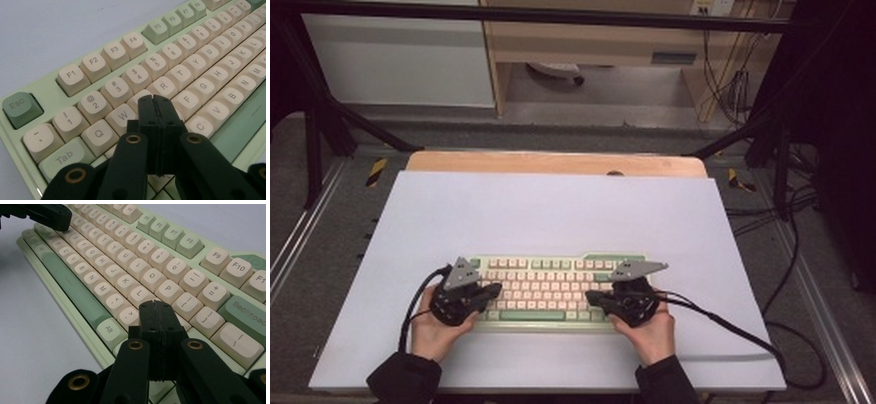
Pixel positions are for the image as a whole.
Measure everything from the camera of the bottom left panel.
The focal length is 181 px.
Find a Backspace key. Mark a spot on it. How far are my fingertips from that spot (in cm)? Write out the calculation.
Where the fingertips would meet: pixel (151, 317), depth ≈ 11.2 cm
Backspace key: pixel (250, 315), depth ≈ 11.7 cm
Ahead = object depth − fingertip depth = 11.7 − 11.2 = 0.5 cm
Right of the fingertips ≈ 6.5 cm
Down from the fingertips ≈ -0.1 cm
Distance = √(ahead² + right² + down²) = √(0.5² + 6.5² + (-0.1)²) = 6.5 cm
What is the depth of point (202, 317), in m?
0.126
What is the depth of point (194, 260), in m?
0.157
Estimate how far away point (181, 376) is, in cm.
6.9
